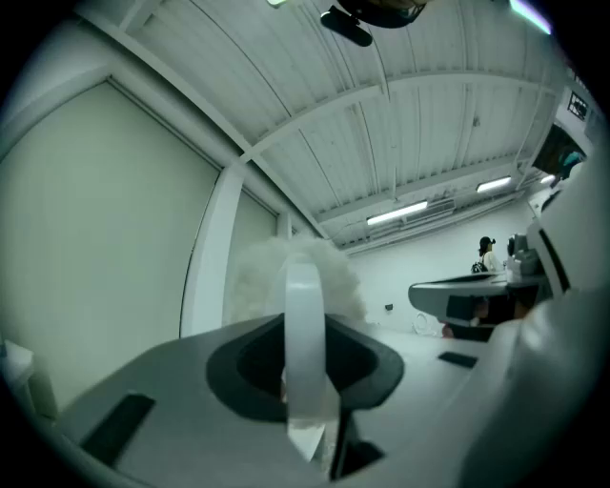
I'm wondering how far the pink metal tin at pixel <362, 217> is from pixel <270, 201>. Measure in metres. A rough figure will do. I don't see the pink metal tin anywhere in the frame.
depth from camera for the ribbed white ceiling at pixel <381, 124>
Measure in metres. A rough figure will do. 1.3 metres
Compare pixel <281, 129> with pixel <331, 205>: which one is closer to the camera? pixel <281, 129>
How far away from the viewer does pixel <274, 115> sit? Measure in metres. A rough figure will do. 1.1 metres
